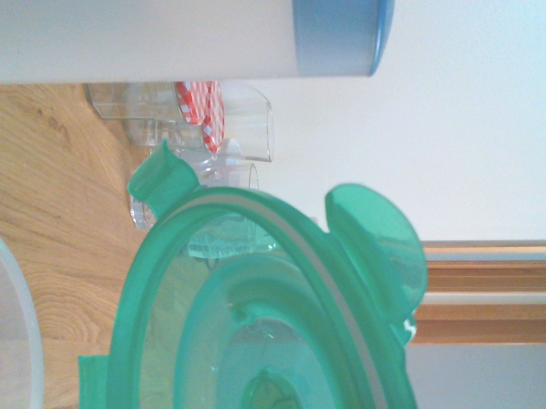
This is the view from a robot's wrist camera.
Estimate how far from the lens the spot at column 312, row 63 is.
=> Maybe 11.1 in.
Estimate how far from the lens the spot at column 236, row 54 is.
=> Maybe 11.0 in.
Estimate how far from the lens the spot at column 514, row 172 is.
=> Maybe 30.9 in.
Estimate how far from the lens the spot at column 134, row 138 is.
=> Maybe 22.6 in.
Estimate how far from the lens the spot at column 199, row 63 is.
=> Maybe 11.3 in.
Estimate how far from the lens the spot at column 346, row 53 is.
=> Maybe 10.8 in.
